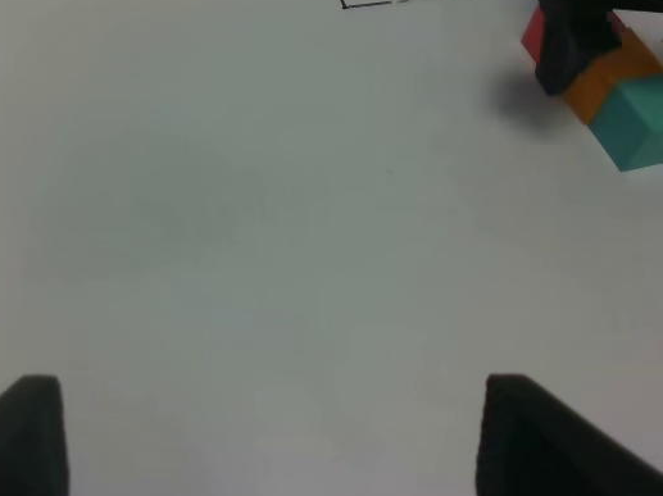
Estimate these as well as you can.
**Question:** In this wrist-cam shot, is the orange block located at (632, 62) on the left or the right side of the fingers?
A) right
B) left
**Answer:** A

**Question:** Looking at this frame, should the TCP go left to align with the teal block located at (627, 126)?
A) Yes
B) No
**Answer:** B

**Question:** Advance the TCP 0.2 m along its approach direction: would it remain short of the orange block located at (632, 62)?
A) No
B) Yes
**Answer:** B

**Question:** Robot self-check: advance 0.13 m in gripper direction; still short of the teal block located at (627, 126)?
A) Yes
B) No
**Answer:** A

